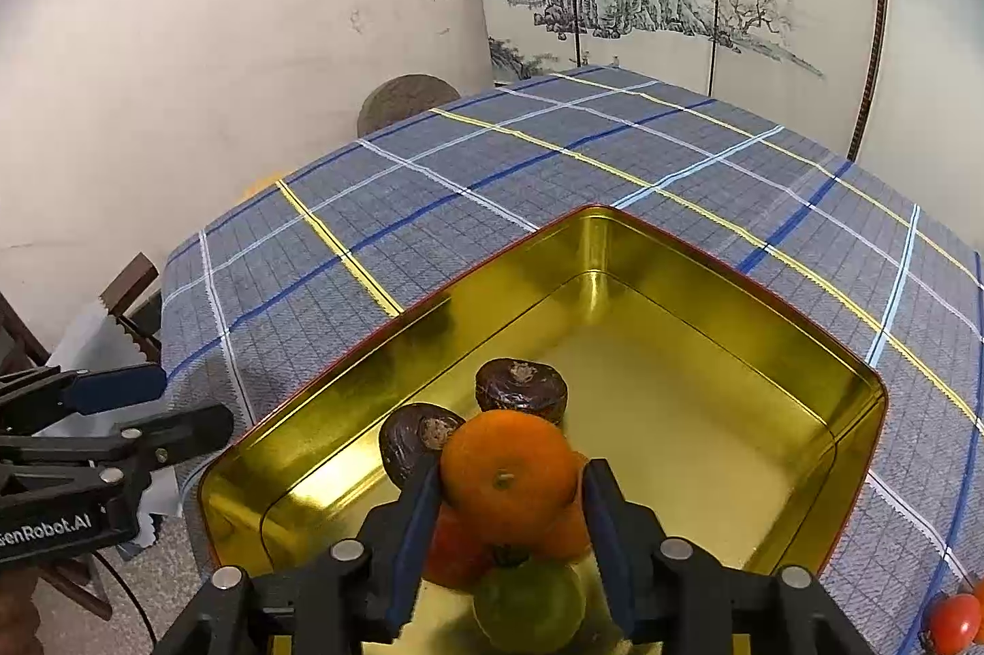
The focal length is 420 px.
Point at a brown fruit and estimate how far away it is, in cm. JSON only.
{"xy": [513, 384], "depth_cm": 16.7}
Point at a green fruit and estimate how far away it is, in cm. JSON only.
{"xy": [529, 609], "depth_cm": 11.2}
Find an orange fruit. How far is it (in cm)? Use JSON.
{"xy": [510, 467], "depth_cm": 10.4}
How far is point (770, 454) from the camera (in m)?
0.161
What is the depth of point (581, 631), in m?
0.130
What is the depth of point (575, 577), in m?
0.120
